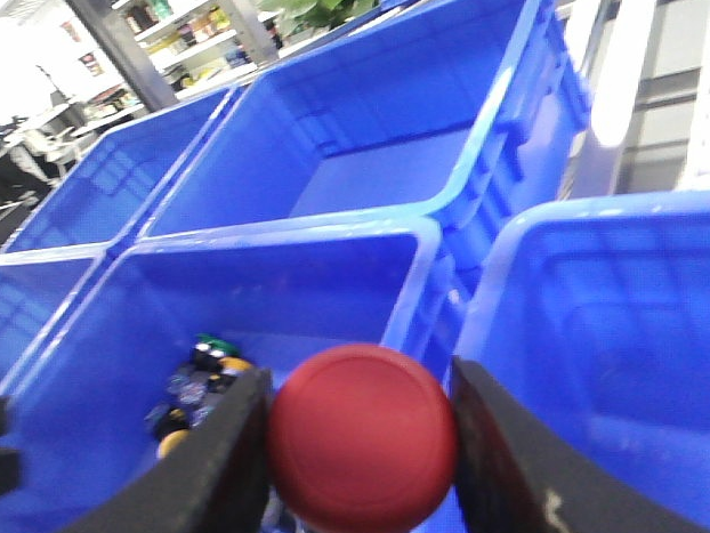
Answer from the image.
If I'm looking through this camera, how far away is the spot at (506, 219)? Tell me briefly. The spot at (506, 219) lies at roughly 45.6 centimeters from the camera.
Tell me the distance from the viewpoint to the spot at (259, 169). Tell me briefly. Along the camera's viewing axis, the spot at (259, 169) is 78.0 centimeters out.
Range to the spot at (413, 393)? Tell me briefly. Seen from the camera, the spot at (413, 393) lies at a depth of 11.0 centimeters.
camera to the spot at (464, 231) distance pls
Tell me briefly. Looking through the camera, the spot at (464, 231) is about 40.3 centimeters away.
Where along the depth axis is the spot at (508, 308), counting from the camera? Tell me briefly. The z-distance from the camera to the spot at (508, 308) is 31.5 centimeters.
